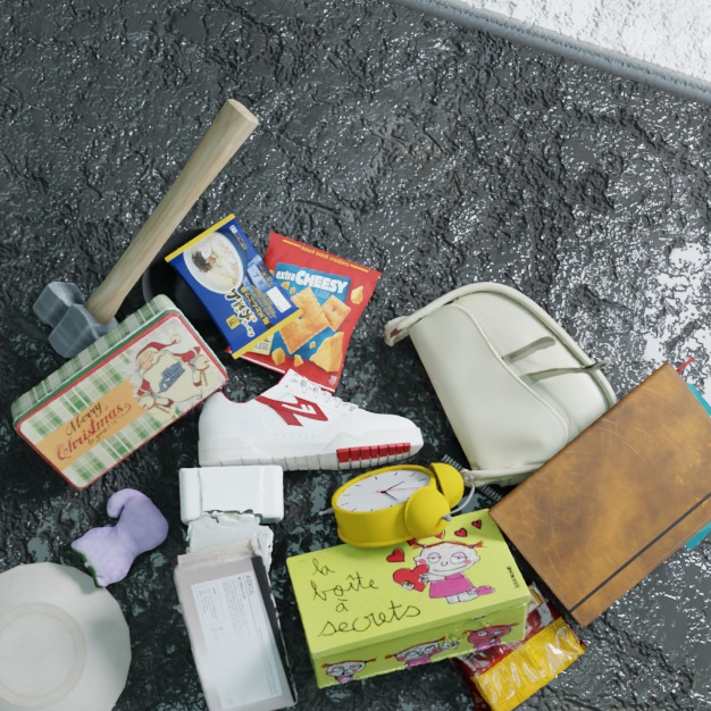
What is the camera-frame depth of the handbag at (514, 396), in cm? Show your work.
Edge pixels: (452, 290), (554, 455)
Physical size parallel to the image plane ≈ 20.3 cm
Size in pixels = √((554 - 452)² + (455 - 290)²) = 194 px
Focal length ≈ 1040 px
Depth = focal length × physical size / size in pixels = 1040 × 20.3 / 194 = 108.8 cm
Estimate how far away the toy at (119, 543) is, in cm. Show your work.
Edge pixels: (85, 565), (153, 503)
Physical size parallel to the image plane ≈ 9.7 cm
Size in pixels = √((153 - 85)² + (565 - 503)²) = 92 px
Depth = focal length × physical size / size in pixels = 1040 × 9.7 / 92 = 109.7 cm
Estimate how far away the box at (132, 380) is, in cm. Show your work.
Edge pixels: (38, 453), (198, 333)
Physical size parallel to the image plane ≈ 20.7 cm
Size in pixels = √((198 - 38)² + (453 - 333)²) = 200 px
Depth = focal length × physical size / size in pixels = 1040 × 20.7 / 200 = 107.6 cm
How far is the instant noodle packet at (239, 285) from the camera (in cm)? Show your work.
Edge pixels: (198, 235), (267, 335)
Physical size parallel to the image plane ≈ 13.0 cm
Size in pixels = √((267 - 198)² + (335 - 235)²) = 121 px
Depth = focal length × physical size / size in pixels = 1040 × 13.0 / 121 = 111.7 cm
